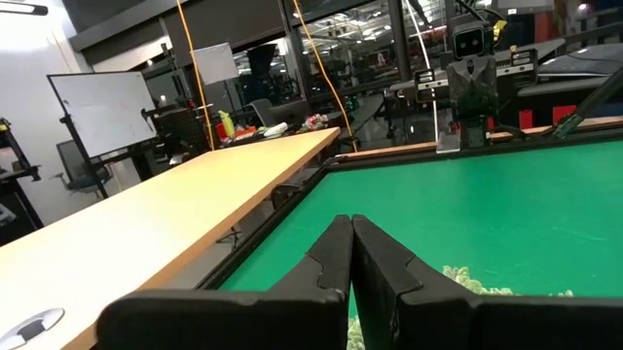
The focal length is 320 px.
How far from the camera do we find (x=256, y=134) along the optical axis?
229.7cm

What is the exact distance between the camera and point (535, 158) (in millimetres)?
588

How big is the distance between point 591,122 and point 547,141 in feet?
0.404

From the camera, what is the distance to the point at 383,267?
68 millimetres

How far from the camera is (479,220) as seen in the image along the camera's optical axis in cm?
44.3

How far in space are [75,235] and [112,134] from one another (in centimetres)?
182.2

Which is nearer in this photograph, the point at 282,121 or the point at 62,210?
the point at 282,121

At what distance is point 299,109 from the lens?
243.2cm

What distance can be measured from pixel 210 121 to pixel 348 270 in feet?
8.375

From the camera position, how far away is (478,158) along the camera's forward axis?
25.74 inches

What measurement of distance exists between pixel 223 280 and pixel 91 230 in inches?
22.18

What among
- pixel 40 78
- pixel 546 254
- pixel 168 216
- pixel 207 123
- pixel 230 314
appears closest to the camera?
pixel 230 314

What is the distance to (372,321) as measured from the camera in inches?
3.00

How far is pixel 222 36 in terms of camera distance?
2901 mm

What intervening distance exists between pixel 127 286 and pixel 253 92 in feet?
9.888

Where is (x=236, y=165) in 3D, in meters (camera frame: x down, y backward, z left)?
(-0.044, -1.127, 0.279)

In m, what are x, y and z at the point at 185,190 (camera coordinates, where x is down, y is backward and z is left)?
(0.038, -0.978, 0.401)

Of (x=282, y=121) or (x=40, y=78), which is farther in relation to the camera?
(x=40, y=78)

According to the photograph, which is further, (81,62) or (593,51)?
(81,62)

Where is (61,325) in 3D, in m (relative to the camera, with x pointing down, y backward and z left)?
(0.197, -0.416, 0.337)

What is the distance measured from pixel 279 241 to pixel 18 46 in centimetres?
425.7

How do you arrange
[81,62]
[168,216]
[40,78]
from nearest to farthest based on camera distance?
[168,216] < [40,78] < [81,62]

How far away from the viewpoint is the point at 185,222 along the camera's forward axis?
68.6 centimetres
